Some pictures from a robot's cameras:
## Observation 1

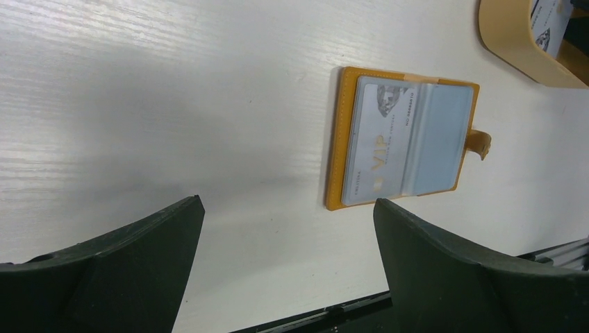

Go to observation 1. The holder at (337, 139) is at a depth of 0.210 metres.
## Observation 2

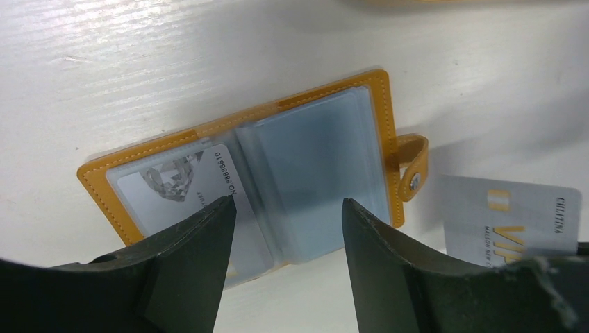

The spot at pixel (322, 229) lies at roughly 0.178 metres from the camera.
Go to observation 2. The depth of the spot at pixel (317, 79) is 0.151 metres.
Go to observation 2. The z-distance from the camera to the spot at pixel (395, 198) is 0.189 metres.
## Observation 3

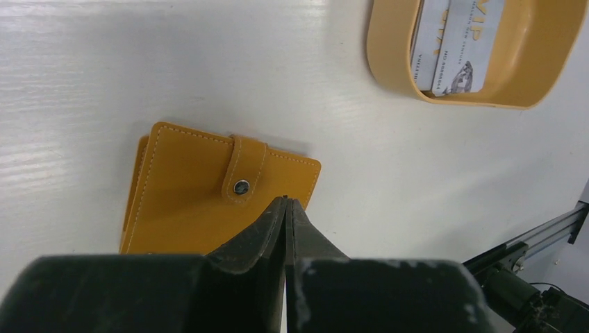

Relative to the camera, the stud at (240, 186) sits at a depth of 0.174 metres.
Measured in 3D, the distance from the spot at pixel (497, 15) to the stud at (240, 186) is 0.210 metres.
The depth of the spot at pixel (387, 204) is 0.280 metres.
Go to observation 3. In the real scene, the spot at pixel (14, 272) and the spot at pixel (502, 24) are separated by 0.380 metres, point to point.
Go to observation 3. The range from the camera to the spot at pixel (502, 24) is 0.254 metres.
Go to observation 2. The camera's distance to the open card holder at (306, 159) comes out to 0.157 metres.
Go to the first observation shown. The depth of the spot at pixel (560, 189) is 0.453 metres.
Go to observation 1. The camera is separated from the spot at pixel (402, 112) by 0.230 metres.
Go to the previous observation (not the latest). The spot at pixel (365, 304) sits 0.096 metres from the camera.
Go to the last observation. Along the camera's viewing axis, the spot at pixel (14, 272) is 0.155 metres out.
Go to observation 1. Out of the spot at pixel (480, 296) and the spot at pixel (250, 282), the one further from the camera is the spot at pixel (250, 282).
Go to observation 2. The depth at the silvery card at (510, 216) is 0.135 metres.
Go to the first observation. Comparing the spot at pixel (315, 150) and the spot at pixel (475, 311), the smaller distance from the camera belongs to the spot at pixel (475, 311).
